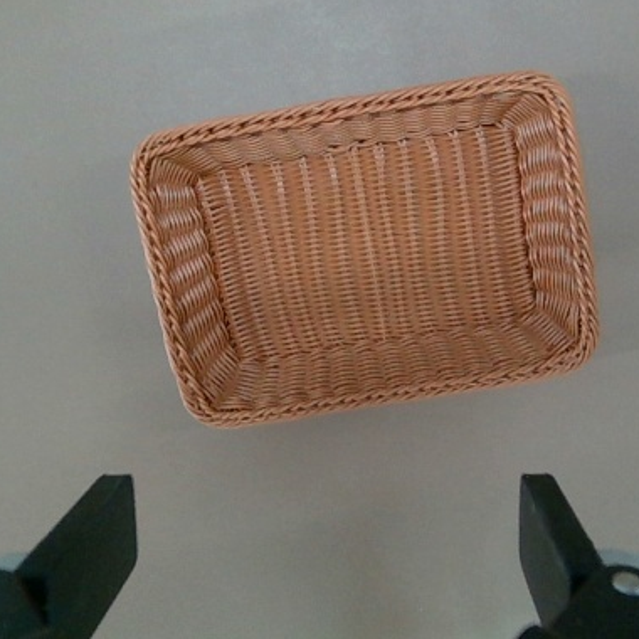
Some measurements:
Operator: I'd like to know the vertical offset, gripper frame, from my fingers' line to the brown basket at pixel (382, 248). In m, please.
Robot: Up 0.022 meters.
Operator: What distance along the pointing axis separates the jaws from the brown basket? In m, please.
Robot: About 0.403 meters.
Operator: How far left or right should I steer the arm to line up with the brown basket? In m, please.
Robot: Right 0.020 meters.
